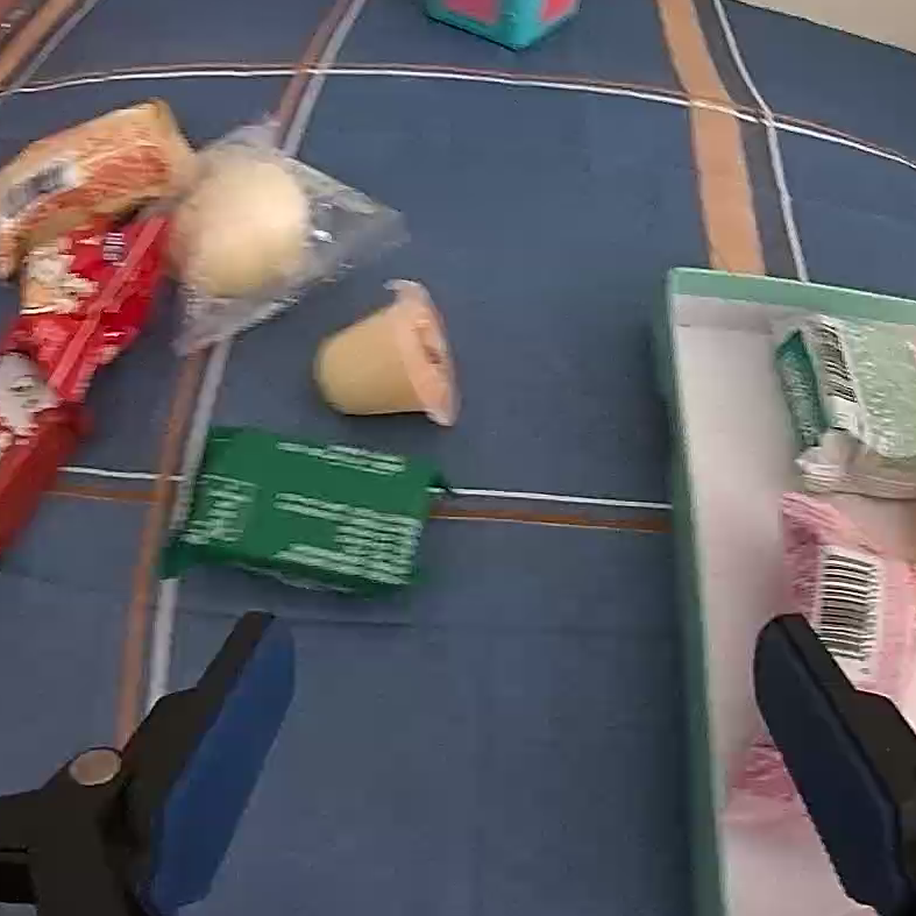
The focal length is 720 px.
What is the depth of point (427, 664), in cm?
20.1
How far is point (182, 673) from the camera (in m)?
0.19
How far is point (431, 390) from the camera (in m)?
0.22
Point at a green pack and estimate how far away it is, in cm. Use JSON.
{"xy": [292, 509], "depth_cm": 19.3}
